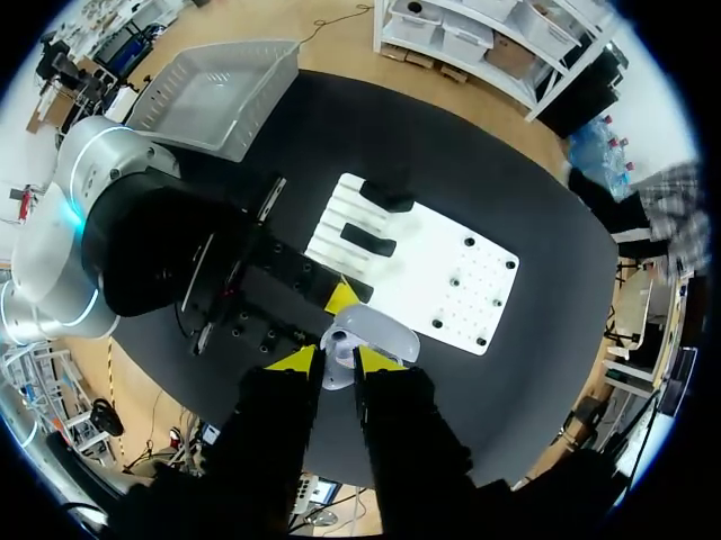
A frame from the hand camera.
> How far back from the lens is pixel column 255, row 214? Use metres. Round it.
Roughly 0.13 m from the viewpoint.
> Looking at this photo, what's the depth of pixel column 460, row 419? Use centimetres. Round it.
Around 29 cm.
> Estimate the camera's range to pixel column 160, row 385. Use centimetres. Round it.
It's about 32 cm away.
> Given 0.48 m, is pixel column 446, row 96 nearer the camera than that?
no
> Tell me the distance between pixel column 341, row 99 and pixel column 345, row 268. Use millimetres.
Looks like 279 mm.
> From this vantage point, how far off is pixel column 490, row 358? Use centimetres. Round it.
Somewhere near 30 cm.
